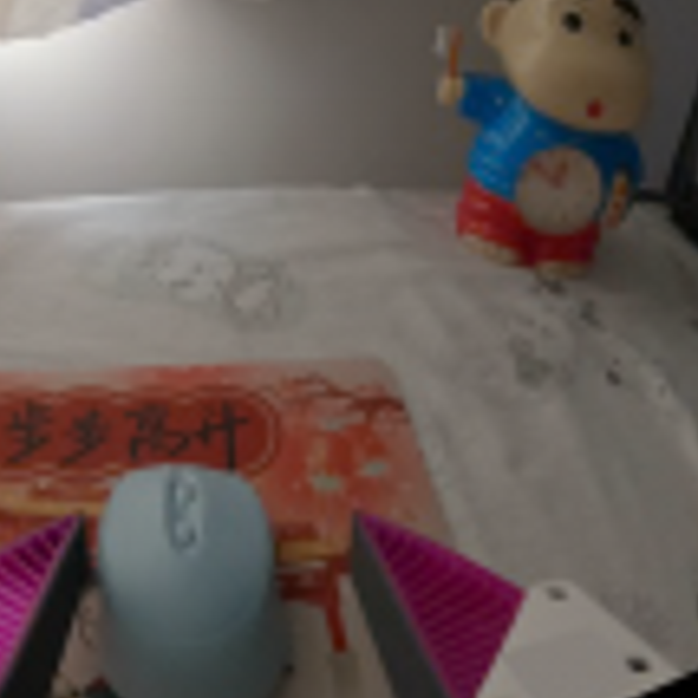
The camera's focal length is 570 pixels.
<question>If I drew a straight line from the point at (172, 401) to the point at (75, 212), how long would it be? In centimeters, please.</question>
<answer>19 cm</answer>
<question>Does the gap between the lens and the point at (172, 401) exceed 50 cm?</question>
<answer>no</answer>
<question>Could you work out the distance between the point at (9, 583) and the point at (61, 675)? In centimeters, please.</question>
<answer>8 cm</answer>
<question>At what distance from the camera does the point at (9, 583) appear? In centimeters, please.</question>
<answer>10 cm</answer>
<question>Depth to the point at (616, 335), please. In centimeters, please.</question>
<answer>35 cm</answer>
